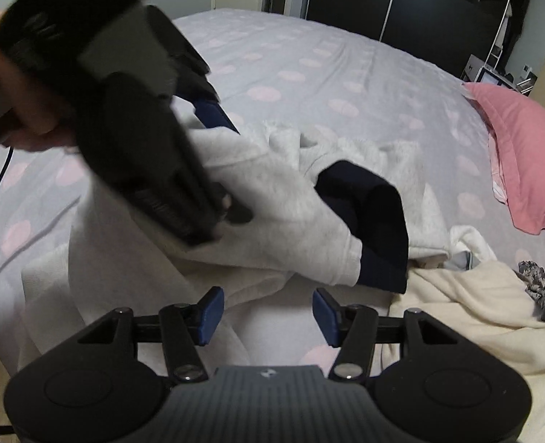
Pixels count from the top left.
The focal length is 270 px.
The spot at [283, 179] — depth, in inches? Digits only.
7.7
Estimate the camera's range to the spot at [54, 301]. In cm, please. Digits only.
23.6
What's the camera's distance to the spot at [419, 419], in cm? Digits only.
3.5
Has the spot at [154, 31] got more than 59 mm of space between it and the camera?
Yep
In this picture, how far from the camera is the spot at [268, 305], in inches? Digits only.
11.1
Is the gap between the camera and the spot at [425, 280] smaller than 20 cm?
Nope
